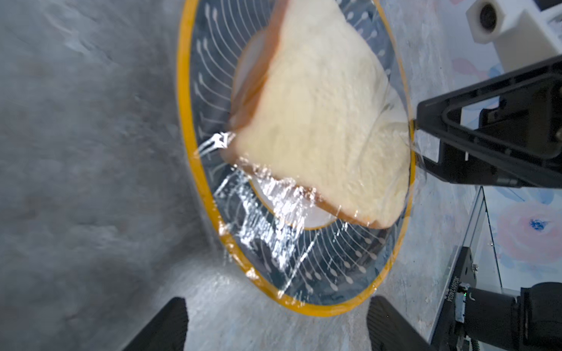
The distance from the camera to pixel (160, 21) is 11.5 cm.
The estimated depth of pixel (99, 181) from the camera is 9.9 cm.
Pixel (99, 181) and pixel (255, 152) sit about 6.1 cm from each other.
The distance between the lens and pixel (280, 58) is 10.6 cm.
